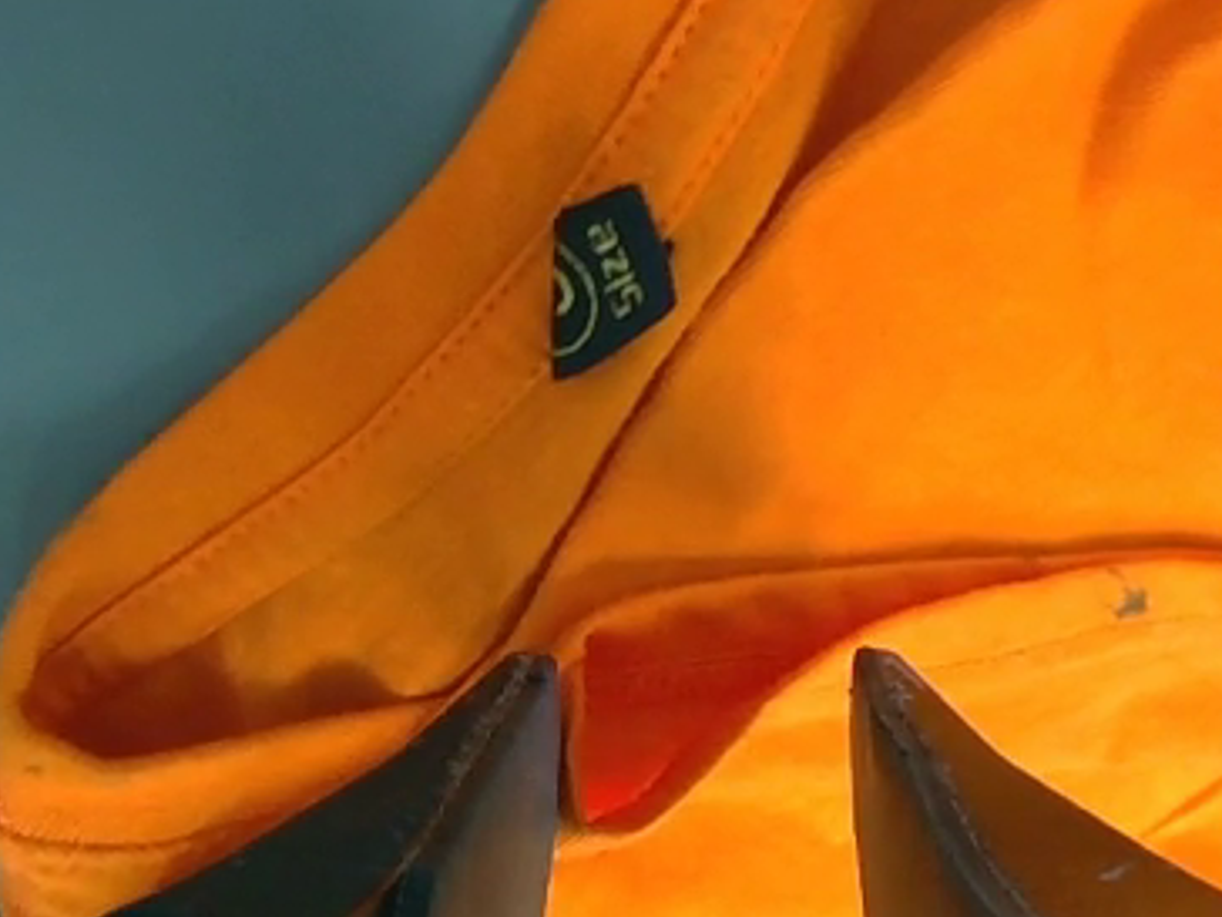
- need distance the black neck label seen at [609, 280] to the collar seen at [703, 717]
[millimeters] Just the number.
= 68
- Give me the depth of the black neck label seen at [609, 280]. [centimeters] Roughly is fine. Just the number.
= 13
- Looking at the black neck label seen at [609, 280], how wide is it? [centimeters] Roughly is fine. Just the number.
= 1
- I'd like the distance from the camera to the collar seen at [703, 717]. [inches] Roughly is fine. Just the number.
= 7
